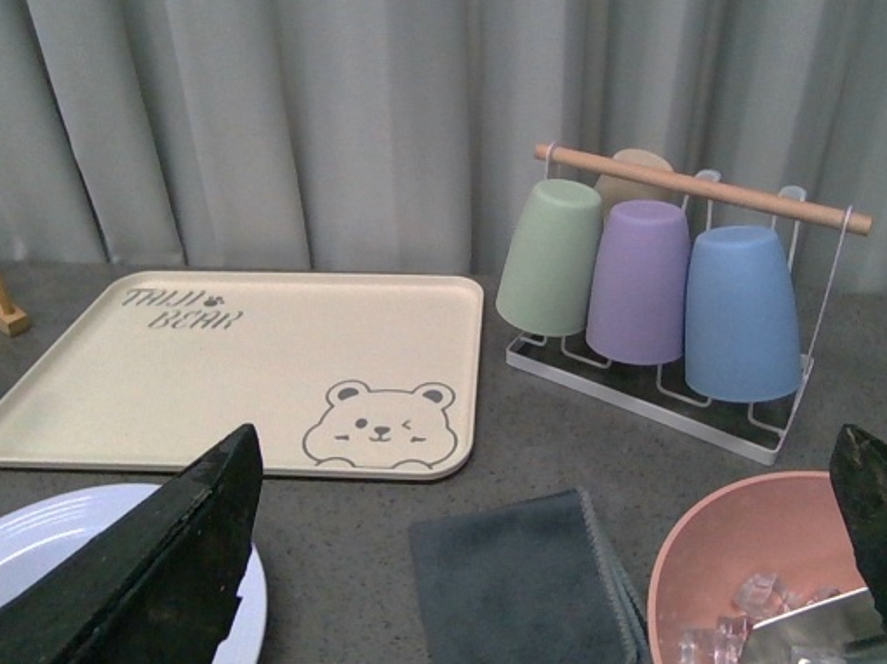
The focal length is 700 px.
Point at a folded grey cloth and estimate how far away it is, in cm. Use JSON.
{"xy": [519, 593], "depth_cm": 40.4}
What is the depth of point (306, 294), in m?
0.717
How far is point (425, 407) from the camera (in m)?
0.559
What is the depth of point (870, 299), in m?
0.704
